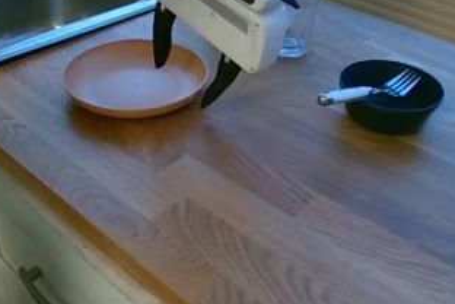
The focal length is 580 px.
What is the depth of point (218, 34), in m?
0.630
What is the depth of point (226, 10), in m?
0.613
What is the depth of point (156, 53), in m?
0.726
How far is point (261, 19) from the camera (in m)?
0.572
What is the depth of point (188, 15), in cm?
65.2
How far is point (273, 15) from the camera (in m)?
0.579
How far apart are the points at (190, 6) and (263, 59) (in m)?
0.110
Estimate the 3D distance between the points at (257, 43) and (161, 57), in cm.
17.3
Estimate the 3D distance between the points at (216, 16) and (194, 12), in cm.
3.2
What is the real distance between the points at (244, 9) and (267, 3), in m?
0.031
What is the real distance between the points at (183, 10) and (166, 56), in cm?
9.3
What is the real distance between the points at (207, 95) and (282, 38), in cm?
12.7
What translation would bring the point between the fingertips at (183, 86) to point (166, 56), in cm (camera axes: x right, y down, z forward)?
-2.1, -3.9, 0.6
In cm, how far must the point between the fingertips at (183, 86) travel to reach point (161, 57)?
4.6
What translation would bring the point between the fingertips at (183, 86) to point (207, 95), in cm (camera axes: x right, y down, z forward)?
3.0, 1.1, -4.3
